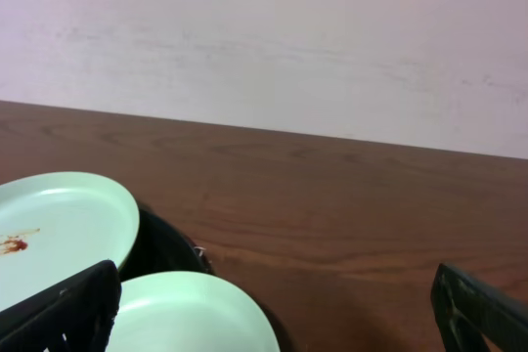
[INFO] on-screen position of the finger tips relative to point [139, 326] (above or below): Above.
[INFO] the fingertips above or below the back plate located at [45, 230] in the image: Below.
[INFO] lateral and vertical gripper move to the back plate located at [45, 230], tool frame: Left by 224 mm; down by 107 mm.
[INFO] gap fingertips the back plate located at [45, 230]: 309 mm.
